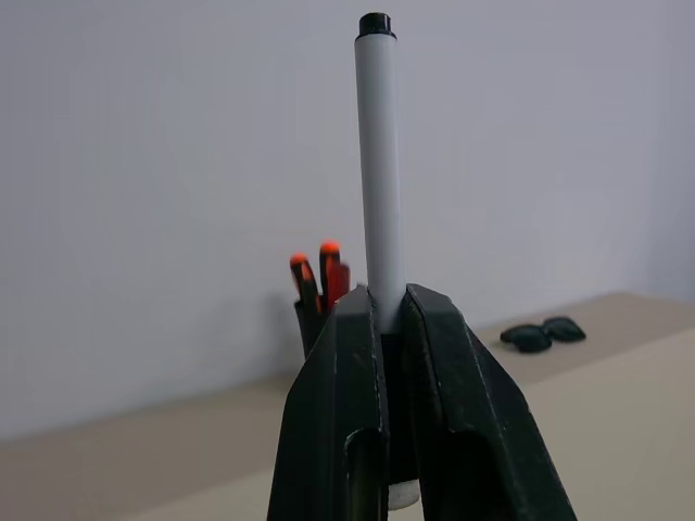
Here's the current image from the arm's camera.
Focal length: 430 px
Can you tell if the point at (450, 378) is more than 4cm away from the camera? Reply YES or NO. YES.
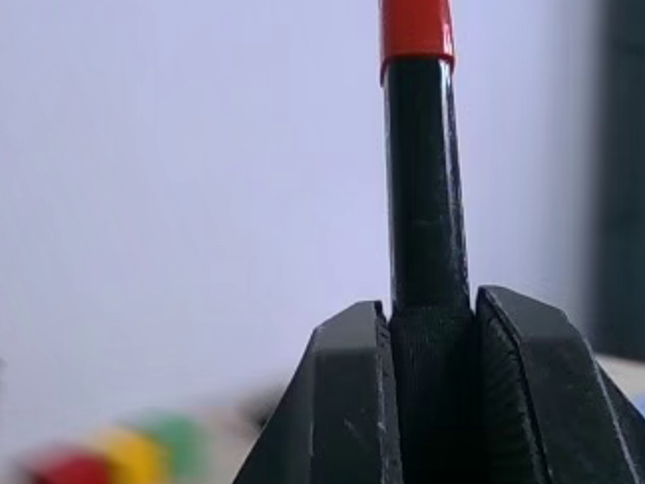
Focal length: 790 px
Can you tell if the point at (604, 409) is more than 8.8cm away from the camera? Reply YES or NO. NO.
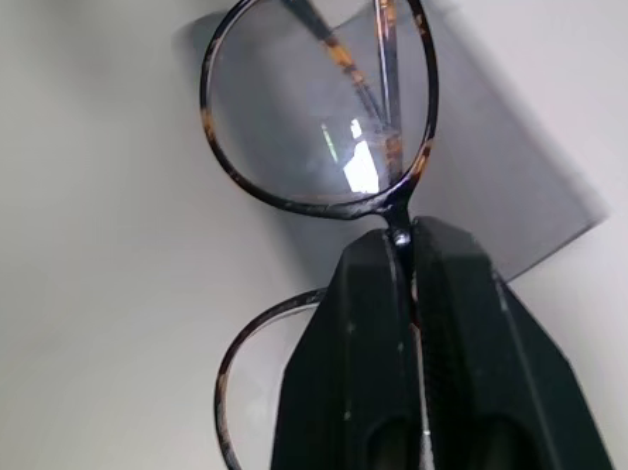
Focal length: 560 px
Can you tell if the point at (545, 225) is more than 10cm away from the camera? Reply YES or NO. YES.
